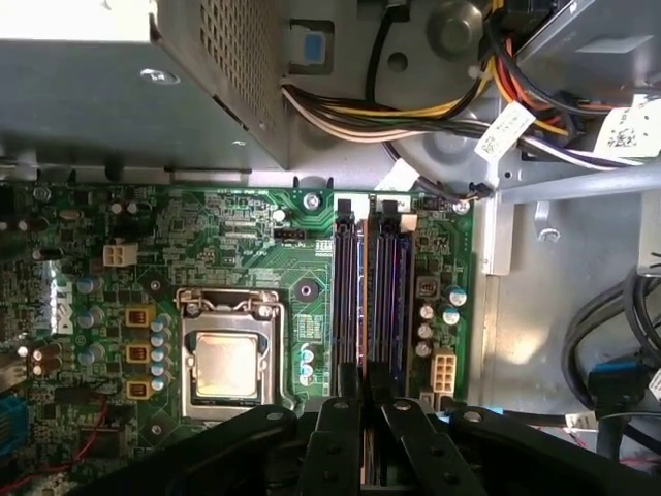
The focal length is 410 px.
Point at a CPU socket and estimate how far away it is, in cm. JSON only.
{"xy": [232, 328], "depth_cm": 20.0}
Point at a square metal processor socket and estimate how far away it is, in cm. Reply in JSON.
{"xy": [225, 355], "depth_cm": 20.1}
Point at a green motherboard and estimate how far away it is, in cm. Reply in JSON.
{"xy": [166, 309], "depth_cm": 20.2}
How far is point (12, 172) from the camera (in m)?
0.20
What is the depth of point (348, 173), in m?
0.20
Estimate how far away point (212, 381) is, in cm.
20.2
